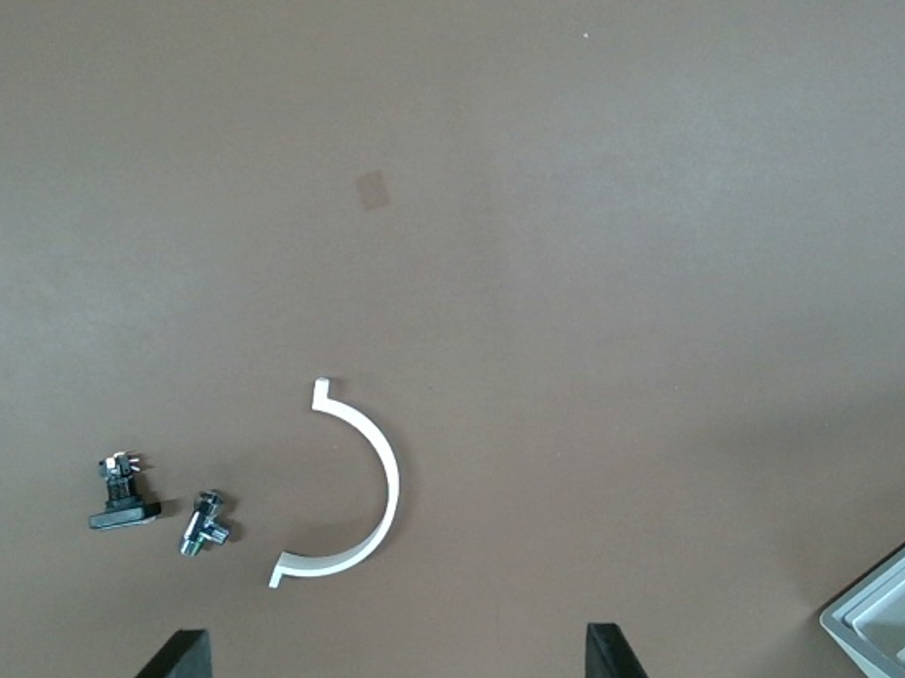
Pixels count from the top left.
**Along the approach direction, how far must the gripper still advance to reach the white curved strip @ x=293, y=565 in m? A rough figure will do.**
around 0.39 m

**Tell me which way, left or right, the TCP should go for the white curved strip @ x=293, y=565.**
left

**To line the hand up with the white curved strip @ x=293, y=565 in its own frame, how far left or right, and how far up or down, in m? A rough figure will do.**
left by 0.12 m; down by 0.12 m

